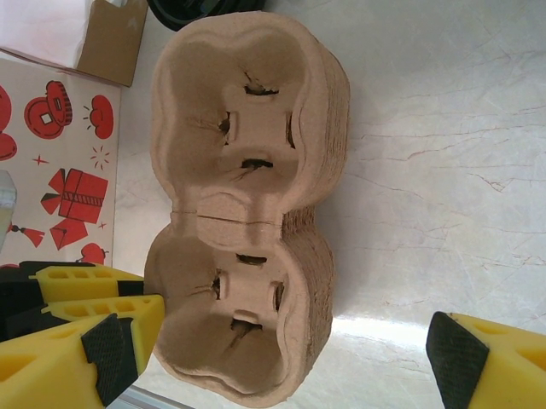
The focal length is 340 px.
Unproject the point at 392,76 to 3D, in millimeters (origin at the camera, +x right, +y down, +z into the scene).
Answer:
(85, -89, 228)

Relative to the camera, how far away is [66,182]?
1.008ft

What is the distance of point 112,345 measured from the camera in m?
0.089

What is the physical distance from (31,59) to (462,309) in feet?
1.386

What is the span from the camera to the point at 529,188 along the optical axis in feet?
0.652

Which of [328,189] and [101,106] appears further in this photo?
[101,106]

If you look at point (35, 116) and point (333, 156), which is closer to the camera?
point (333, 156)

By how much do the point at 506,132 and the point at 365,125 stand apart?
3.34 inches

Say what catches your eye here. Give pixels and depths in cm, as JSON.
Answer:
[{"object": "bare table", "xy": [444, 128], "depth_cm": 21.6}]

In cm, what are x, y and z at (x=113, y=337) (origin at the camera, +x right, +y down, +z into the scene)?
(-4.2, 3.6, 8.9)

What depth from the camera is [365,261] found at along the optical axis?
24.6cm

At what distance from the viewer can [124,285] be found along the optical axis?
0.201 metres

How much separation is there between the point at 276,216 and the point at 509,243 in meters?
0.148

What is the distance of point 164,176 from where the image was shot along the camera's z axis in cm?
20.1

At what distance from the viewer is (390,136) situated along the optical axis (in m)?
0.232

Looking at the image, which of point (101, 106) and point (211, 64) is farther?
point (101, 106)

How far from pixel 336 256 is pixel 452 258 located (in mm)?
78

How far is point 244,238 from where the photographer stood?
0.189 meters
